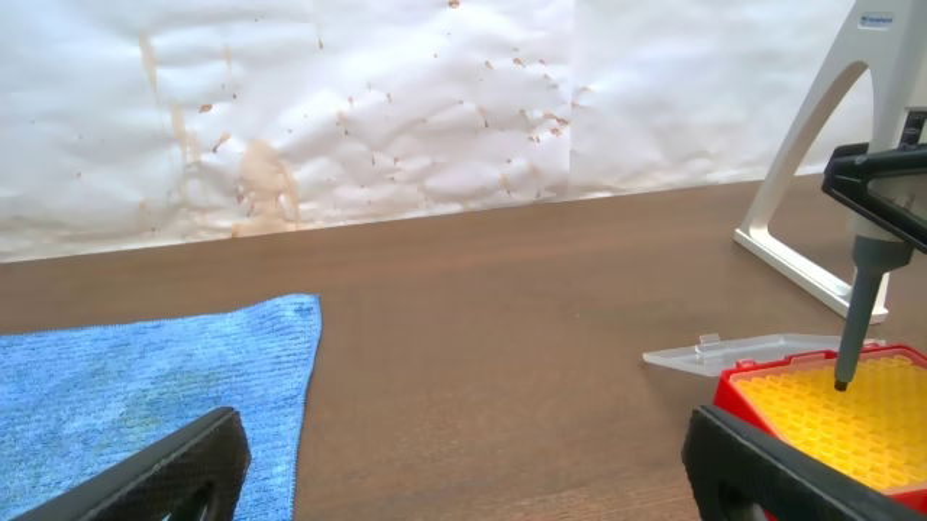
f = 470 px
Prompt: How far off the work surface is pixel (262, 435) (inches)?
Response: 0.0

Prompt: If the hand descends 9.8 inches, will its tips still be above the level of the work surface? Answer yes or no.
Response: No.

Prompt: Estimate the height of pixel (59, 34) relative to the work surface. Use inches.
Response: 9.4

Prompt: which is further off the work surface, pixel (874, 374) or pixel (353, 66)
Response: pixel (353, 66)

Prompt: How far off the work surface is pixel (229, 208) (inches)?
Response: 1.5

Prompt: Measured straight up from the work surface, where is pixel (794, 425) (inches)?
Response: 2.2

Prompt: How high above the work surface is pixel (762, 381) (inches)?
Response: 2.2

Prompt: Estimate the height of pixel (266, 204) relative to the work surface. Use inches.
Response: 1.5

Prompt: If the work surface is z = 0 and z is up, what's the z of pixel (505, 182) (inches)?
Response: 1.3

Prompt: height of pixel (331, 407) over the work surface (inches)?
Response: 0.0

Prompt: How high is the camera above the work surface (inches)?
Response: 9.9

